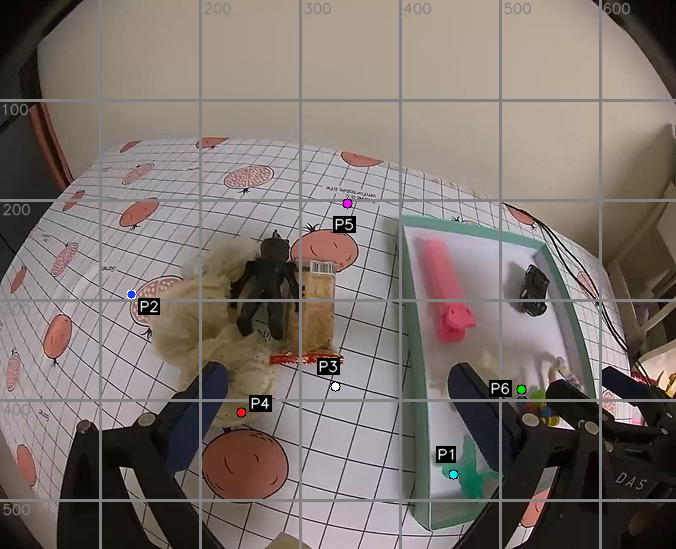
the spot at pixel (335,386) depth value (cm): 20
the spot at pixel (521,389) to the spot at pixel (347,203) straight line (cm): 30
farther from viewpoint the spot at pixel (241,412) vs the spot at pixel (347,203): spot at pixel (347,203)
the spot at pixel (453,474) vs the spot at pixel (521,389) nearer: spot at pixel (453,474)
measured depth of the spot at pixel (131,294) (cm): 22
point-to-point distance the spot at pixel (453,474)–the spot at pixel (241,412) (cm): 18
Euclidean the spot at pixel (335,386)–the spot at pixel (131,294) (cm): 24
